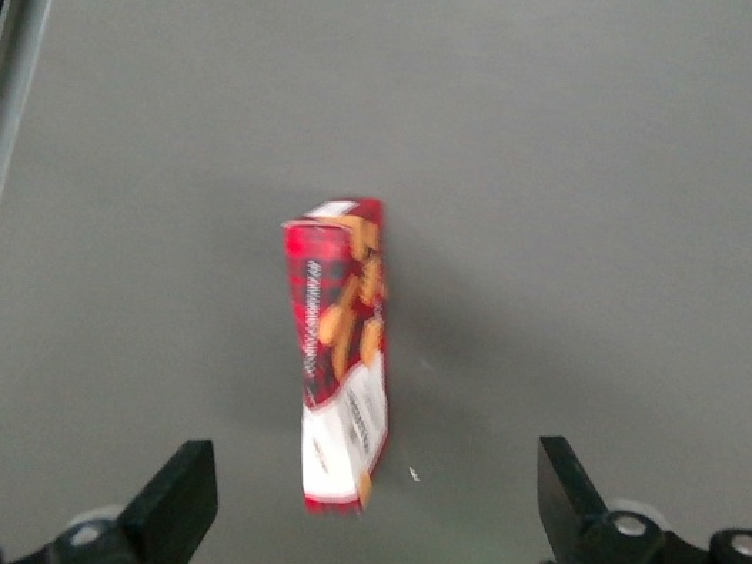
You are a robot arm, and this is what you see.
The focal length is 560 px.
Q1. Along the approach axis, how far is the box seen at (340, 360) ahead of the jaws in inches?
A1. Around 9 inches to go.

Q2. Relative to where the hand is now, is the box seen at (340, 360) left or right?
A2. Easy: left.

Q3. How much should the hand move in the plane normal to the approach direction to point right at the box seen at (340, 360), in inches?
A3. Move 2 inches left and 2 inches down.

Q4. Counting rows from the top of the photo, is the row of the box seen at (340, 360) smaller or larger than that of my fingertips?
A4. The row number is smaller for the box seen at (340, 360).

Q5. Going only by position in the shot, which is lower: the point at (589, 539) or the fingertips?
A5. In the shot, the point at (589, 539) appears lower than the fingertips.

